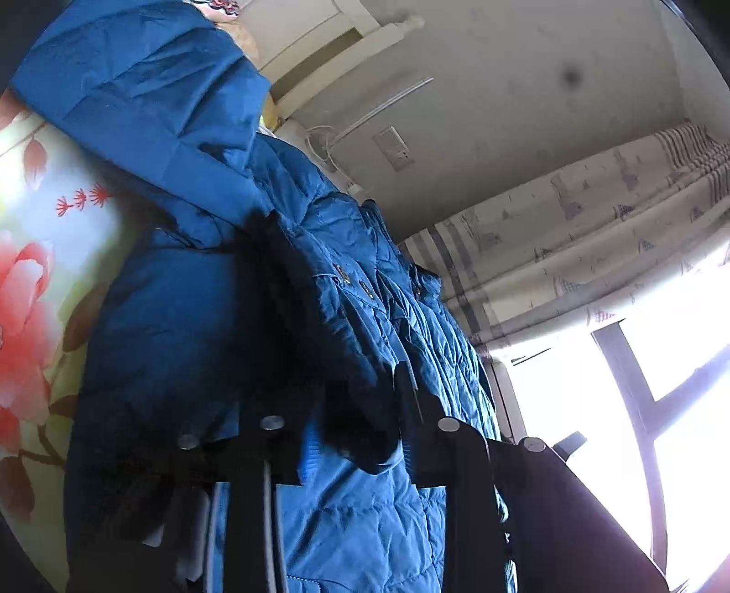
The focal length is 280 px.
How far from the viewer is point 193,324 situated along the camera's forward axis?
0.313 ft

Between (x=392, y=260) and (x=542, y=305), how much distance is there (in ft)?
1.73

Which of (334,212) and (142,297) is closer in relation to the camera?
(142,297)

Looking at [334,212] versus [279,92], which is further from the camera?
[279,92]

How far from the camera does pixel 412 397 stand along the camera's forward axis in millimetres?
95

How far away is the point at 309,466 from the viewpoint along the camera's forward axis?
2.78 inches

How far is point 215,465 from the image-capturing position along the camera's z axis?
5.8 centimetres

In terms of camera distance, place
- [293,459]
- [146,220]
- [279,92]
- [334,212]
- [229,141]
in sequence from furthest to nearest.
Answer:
[279,92], [334,212], [229,141], [146,220], [293,459]

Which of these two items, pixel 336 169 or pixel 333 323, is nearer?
pixel 333 323

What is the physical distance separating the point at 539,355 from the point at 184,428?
1320 millimetres

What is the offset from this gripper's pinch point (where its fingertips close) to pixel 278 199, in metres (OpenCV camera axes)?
(-0.063, -0.109, 0.059)

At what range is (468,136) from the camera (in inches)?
35.82

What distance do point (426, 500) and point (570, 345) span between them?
3.979 ft

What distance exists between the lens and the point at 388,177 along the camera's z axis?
104.2cm

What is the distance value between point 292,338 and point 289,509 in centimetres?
7.8

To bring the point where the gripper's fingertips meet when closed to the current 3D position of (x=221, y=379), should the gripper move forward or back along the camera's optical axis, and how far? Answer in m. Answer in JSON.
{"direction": "back", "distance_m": 0.032}

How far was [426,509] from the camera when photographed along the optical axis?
160 mm

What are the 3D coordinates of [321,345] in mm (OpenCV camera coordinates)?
(-18, 18, 114)

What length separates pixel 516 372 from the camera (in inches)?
43.54

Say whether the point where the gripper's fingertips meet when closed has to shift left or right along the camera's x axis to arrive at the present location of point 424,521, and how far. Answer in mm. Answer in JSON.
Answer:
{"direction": "right", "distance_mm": 40}

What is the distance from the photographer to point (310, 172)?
249 millimetres

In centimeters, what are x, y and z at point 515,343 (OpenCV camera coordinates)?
(37.7, 10.7, 64.0)

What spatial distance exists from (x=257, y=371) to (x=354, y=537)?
92 millimetres

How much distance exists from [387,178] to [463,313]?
1.964 ft

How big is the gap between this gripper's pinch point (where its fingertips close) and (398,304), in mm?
143

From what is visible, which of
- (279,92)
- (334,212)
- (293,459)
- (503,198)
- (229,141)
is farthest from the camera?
(503,198)

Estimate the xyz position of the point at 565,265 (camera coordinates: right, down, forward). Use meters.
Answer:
(0.605, -0.110, 0.699)
